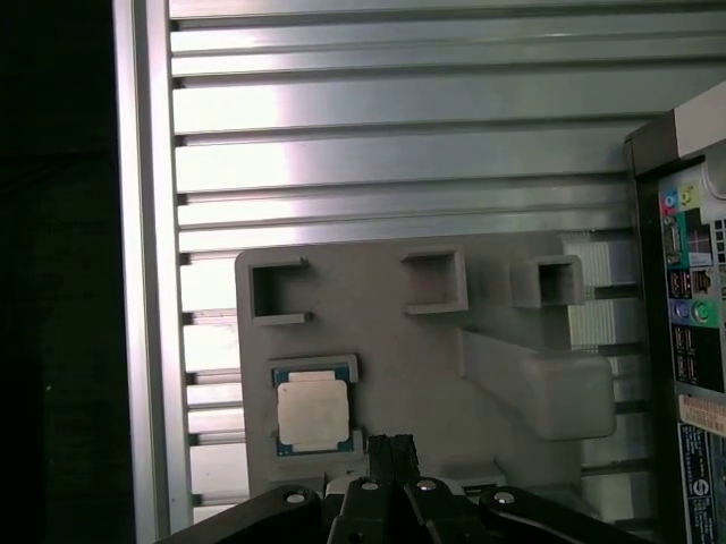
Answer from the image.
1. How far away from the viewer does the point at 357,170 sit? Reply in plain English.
Along the camera's viewing axis, the point at 357,170 is 11.9 inches out.
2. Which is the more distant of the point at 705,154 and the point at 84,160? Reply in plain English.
Seen from the camera, of the point at 705,154 and the point at 84,160 the further one is the point at 84,160.
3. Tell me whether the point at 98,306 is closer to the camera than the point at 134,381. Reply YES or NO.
NO
